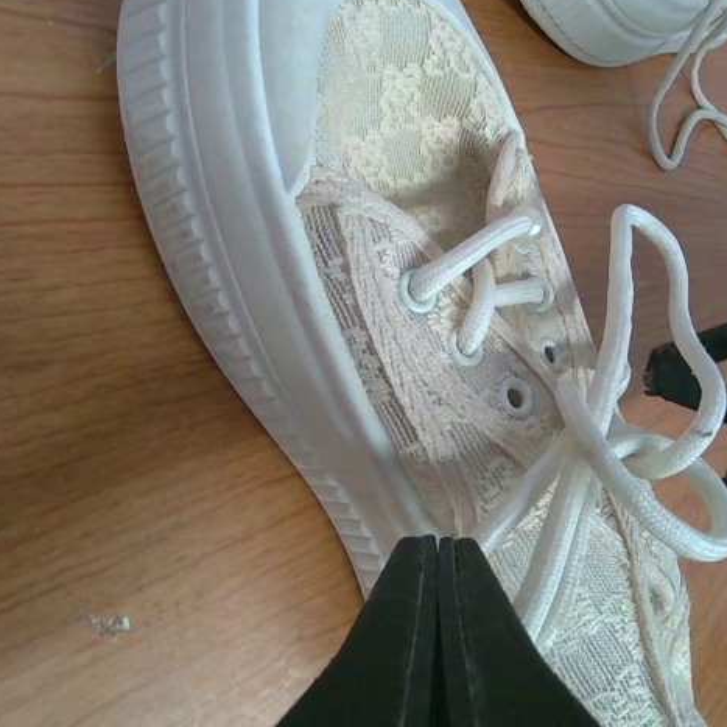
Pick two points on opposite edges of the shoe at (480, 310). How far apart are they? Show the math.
Real span ≈ 9.9 cm
Endpoints: (278, 440), (637, 210)
Apparent span = √((637 - 278)² + (440 - 210)²) = 426 px
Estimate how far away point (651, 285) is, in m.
0.292
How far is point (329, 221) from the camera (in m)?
0.113
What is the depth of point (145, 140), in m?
0.121
